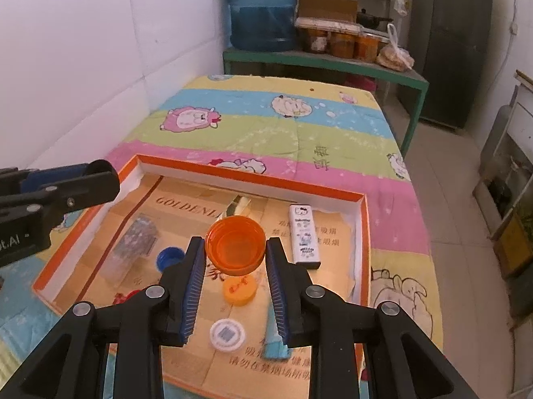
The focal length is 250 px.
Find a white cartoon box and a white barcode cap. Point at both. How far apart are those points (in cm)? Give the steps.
White cartoon box: at (305, 234), depth ≈ 24.0 cm
White barcode cap: at (227, 335), depth ≈ 17.0 cm
Gap in the image plane ≈ 10.2 cm
Depth gap = 24.0 - 17.0 = 7.0 cm
Distance = √(gap in the image plane² + depth gap²) = √(10.2² + 7.0²) = 12.4 cm
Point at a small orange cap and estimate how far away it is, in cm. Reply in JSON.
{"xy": [240, 289], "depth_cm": 19.9}
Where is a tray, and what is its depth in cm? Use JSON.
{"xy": [250, 178], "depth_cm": 29.0}
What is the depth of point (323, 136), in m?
0.406
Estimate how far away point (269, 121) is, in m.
0.444
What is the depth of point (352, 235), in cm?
24.6
